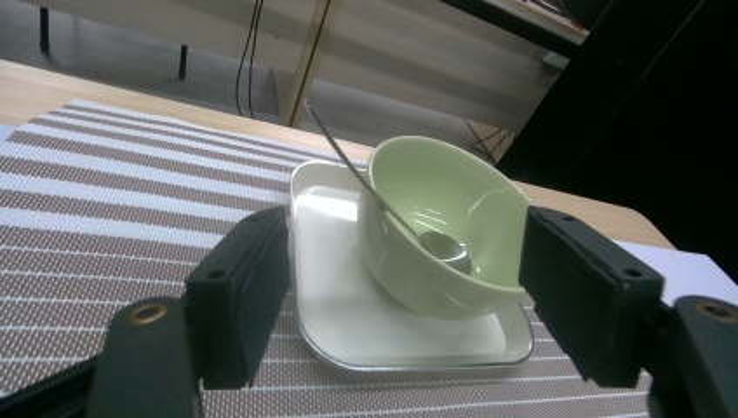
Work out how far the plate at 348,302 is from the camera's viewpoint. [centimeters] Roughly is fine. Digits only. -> 22
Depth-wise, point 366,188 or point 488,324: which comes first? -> point 366,188
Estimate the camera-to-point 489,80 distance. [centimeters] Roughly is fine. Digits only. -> 165
